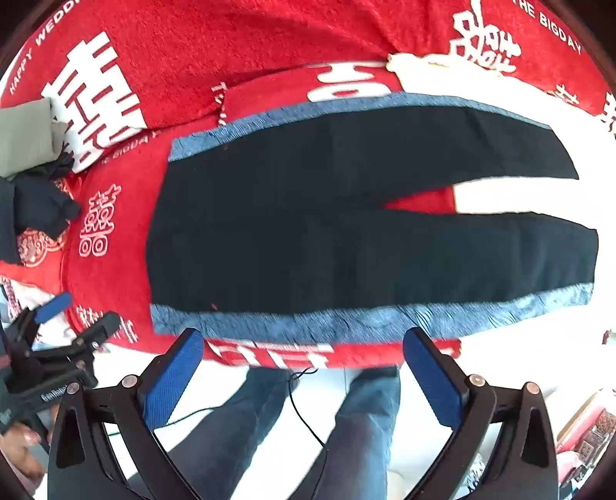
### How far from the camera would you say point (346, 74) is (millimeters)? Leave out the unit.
322

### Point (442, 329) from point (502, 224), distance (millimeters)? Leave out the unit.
147

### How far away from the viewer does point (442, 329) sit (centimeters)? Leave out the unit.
23.3

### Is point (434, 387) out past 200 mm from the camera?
nope

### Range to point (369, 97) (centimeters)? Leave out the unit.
29.3

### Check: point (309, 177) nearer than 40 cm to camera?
yep

